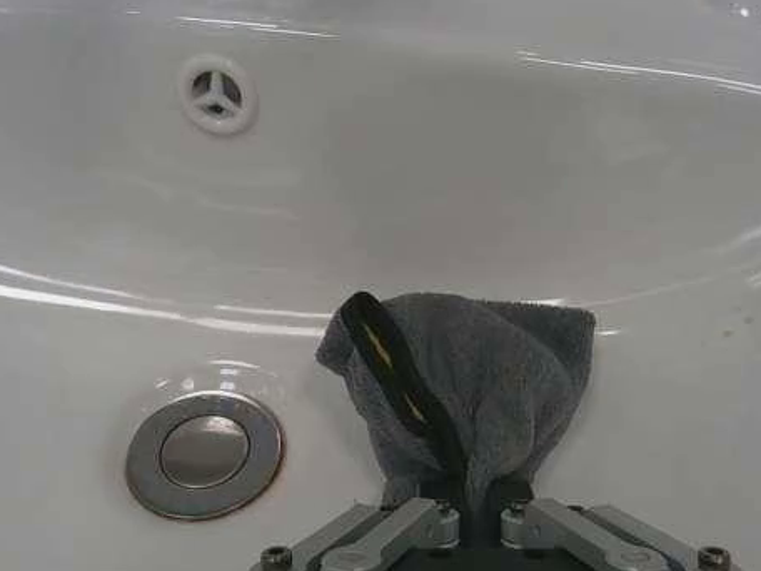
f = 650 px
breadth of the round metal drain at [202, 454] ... 2.4in
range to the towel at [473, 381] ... 7.7in
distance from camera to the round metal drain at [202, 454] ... 10.1in
